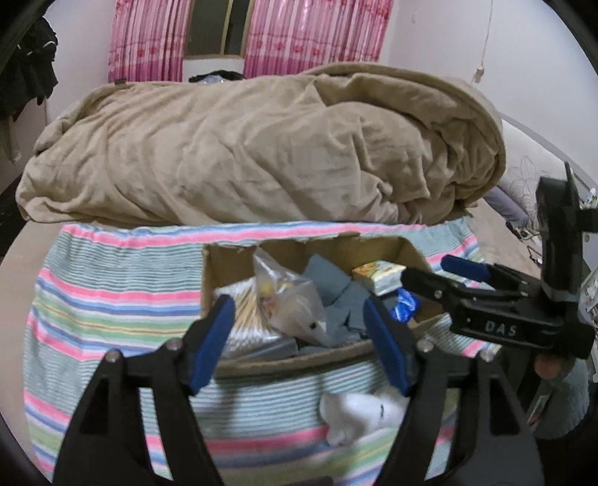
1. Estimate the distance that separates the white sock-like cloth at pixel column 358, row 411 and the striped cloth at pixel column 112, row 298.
Between the white sock-like cloth at pixel column 358, row 411 and the striped cloth at pixel column 112, row 298, the distance is 29.9 centimetres.
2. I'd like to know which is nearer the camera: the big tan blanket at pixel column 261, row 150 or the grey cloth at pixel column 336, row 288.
Comparing the big tan blanket at pixel column 261, row 150 with the grey cloth at pixel column 336, row 288, the nearer to the camera is the grey cloth.
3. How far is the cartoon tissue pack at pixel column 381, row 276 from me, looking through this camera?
Along the camera's viewing axis, the cartoon tissue pack at pixel column 381, row 276 is 23.9 centimetres out.
